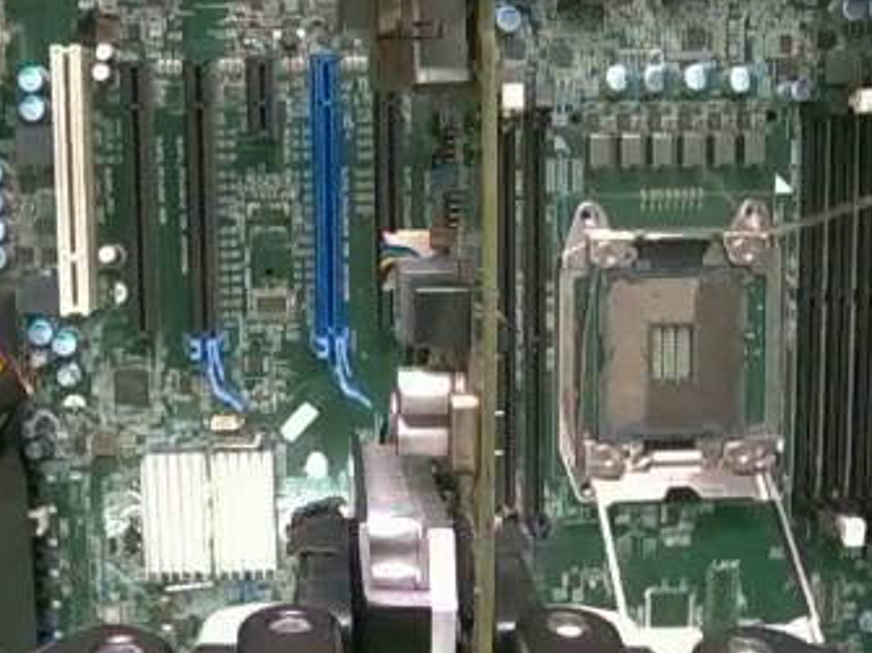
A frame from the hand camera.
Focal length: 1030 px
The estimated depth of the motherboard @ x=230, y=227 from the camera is thirty-four centimetres.
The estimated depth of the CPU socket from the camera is thirty-five centimetres.
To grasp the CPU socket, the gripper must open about eight centimetres.
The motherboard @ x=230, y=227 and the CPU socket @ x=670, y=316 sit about fifteen centimetres from each other.
